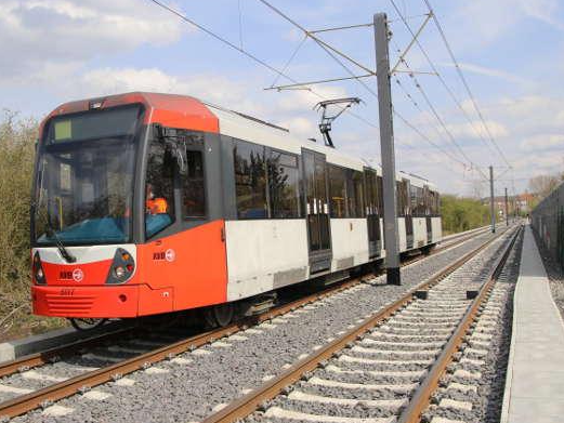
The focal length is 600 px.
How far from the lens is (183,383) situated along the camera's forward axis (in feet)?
19.7

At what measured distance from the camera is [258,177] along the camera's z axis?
8984mm

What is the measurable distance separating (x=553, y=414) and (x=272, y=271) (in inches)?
210

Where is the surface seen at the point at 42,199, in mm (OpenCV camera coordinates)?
(-2974, -148, 7440)

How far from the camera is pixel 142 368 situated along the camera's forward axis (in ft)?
21.5

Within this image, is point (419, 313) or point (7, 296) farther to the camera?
point (7, 296)

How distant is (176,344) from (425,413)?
3600 millimetres

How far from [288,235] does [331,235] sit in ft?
7.66

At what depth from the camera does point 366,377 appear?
606cm

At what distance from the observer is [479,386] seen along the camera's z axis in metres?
5.63

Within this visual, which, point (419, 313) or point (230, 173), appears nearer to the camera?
point (230, 173)

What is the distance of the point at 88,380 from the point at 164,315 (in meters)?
2.52

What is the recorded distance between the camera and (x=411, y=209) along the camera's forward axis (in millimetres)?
20885

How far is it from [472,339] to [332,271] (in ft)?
15.0

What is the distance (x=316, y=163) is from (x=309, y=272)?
213 cm

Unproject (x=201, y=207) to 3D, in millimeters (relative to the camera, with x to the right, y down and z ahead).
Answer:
(-1010, -55, 7580)

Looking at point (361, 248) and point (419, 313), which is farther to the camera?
point (361, 248)

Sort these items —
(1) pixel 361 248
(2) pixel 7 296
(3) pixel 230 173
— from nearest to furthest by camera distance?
(3) pixel 230 173 → (2) pixel 7 296 → (1) pixel 361 248

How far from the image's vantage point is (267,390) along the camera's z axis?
5.31 metres

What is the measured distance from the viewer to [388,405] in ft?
16.7

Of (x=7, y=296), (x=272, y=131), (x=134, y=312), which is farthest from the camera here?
(x=7, y=296)

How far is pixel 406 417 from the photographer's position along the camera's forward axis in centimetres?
447

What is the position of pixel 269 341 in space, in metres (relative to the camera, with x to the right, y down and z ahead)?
(-0.17, 1.70, 7.91)
